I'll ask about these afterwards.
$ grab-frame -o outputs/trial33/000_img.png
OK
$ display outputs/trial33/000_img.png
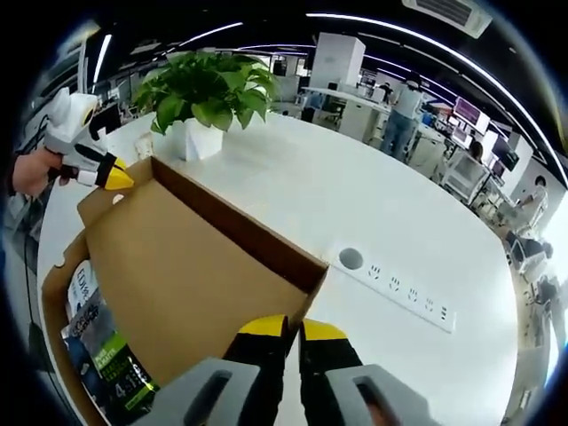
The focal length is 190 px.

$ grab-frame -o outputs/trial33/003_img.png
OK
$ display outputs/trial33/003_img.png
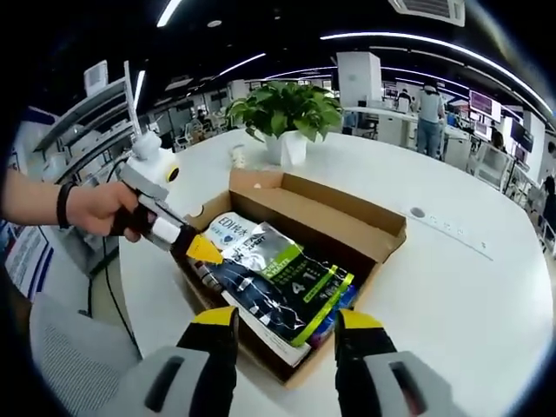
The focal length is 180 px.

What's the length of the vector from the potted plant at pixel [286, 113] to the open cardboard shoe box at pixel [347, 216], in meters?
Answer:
0.367m
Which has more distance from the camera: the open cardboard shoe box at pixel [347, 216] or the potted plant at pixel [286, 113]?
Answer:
the potted plant
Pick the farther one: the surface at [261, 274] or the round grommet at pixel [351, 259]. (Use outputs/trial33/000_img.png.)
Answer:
the round grommet at pixel [351, 259]
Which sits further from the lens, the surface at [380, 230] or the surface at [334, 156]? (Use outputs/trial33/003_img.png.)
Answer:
the surface at [334, 156]
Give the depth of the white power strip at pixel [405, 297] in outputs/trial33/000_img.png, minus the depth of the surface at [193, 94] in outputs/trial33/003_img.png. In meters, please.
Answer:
-4.145m
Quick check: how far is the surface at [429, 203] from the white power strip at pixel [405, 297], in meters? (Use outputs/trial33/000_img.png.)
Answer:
0.375m
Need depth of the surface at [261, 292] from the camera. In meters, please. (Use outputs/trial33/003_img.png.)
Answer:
0.189m
